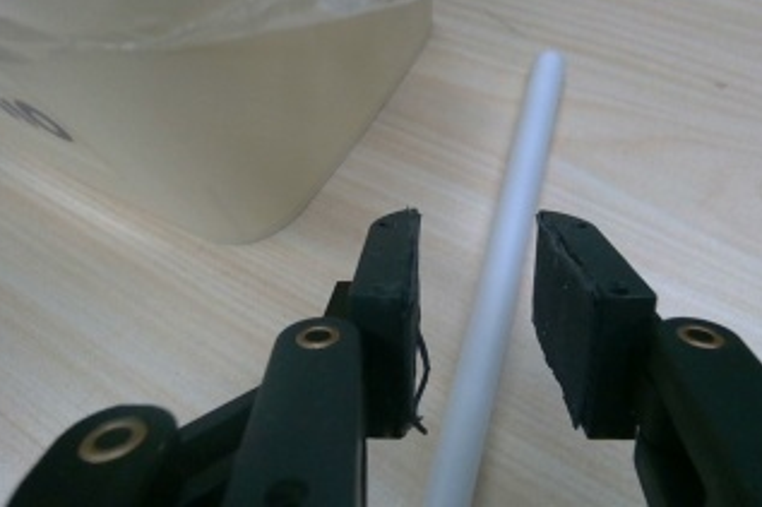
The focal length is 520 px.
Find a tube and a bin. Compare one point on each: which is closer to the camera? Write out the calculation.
Tube: pixel (532, 135), depth ~ 18.7 cm
Bin: pixel (222, 135), depth ~ 13.1 cm
Compare the depths: 13.1 < 18.7
Answer: bin
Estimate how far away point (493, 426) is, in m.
0.143
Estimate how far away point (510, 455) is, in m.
0.138
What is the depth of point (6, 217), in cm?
18.5
